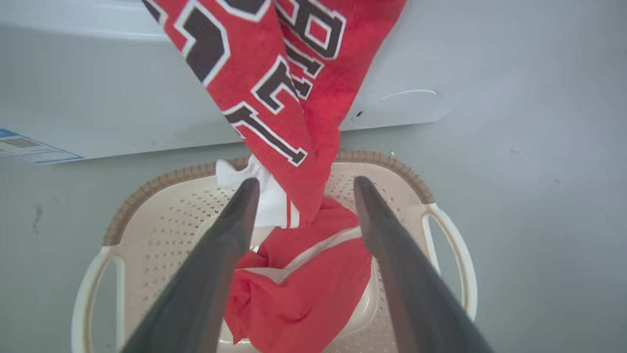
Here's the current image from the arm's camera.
Any idea how far the jersey at column 288, row 113 is from the spot at pixel column 546, row 19 (inches)? Return JSON. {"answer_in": 8.7}
Any idea how far the basket at column 161, row 230 is from the spot at pixel column 536, row 266 (inches)? Return JSON. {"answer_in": 21.4}
Any idea how far the spot at pixel column 491, row 99 is from the spot at pixel column 262, row 174 (inches)? Return JSON. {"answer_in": 19.0}
